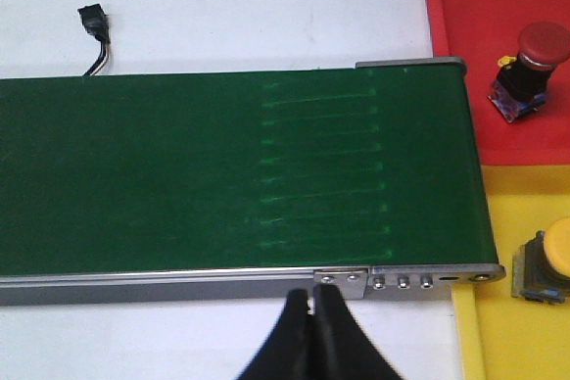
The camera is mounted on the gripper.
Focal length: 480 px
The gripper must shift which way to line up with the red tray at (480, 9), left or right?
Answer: To reach the red tray at (480, 9), the hand has to go right.
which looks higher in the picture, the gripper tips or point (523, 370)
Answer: In the picture, the gripper tips appear higher than point (523, 370).
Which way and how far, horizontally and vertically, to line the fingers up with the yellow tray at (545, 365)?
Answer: In the wrist camera view, aligning the jaws with the yellow tray at (545, 365) takes a move of 15.1 cm right and 14.9 cm down.
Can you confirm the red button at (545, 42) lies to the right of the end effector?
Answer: yes
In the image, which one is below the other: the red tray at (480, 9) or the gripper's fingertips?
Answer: In the image, the gripper's fingertips are below the red tray at (480, 9).
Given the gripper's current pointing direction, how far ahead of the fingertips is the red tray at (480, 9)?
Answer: Depth-wise, along the approach, the red tray at (480, 9) lies in front of the fingers by 39.5 cm.
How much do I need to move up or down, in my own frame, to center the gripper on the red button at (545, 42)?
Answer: Measured in the wrist cam image, the red button at (545, 42)'s vertical distance from the end effector's aim line is 5.0 cm up.
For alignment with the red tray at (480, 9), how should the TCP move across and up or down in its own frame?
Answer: The alignment correction needed for the red tray at (480, 9) in the end effector's frame is 15.5 cm right and 7.3 cm up.
